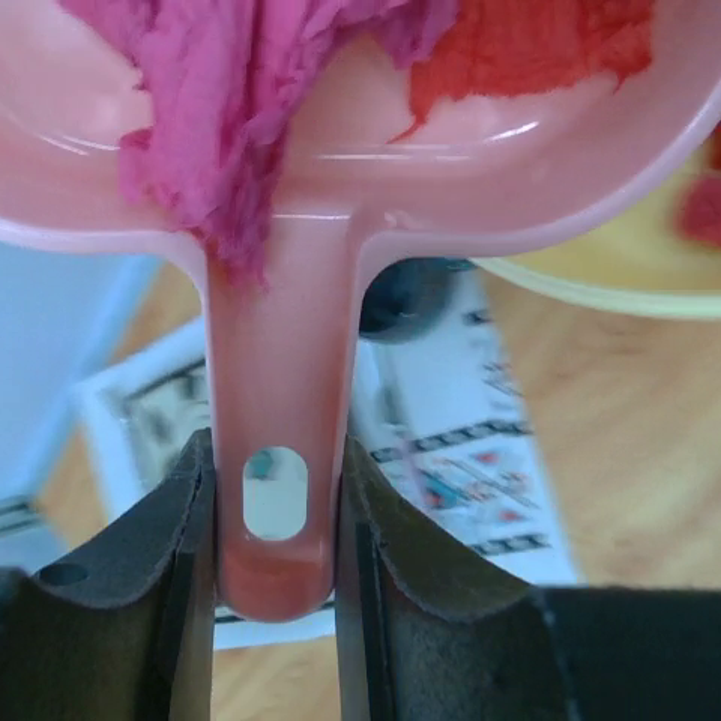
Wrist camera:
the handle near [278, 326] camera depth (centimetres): 10.9
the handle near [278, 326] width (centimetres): 2.4
